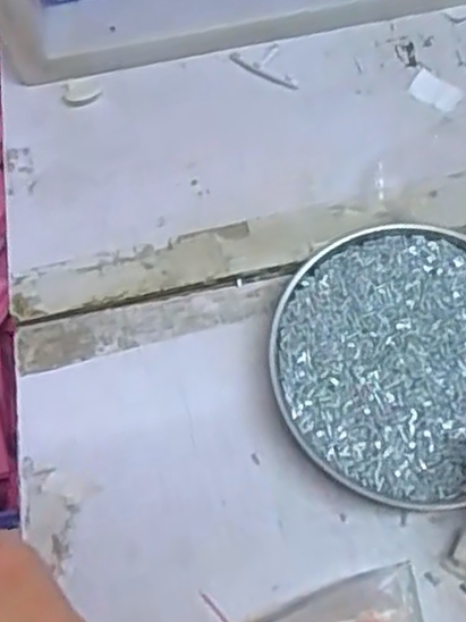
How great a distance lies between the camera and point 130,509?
1.309 ft

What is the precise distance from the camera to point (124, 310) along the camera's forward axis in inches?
17.12

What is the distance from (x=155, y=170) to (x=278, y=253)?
3.57 inches

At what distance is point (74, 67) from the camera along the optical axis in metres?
0.48

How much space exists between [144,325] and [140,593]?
127 mm

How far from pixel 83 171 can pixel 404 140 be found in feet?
0.62

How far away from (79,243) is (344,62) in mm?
197

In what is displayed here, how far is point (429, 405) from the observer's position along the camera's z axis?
0.39 meters

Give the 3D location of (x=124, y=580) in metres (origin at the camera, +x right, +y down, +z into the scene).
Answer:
(-0.049, 0.118, 0.387)

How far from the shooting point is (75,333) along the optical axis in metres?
0.43

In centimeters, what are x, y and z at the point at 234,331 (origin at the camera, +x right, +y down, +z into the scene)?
(0.1, 0.9, 42.6)

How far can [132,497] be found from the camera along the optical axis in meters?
0.40

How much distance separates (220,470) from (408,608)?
107 mm

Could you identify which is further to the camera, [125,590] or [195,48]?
[195,48]

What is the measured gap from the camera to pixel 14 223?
1.491 ft

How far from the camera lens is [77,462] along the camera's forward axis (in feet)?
1.34

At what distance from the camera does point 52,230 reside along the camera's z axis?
0.45 metres

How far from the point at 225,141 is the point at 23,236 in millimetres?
128

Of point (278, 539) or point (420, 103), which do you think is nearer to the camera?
point (278, 539)

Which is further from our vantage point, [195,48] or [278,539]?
[195,48]

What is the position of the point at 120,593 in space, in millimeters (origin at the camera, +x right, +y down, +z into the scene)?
(-50, 122, 385)
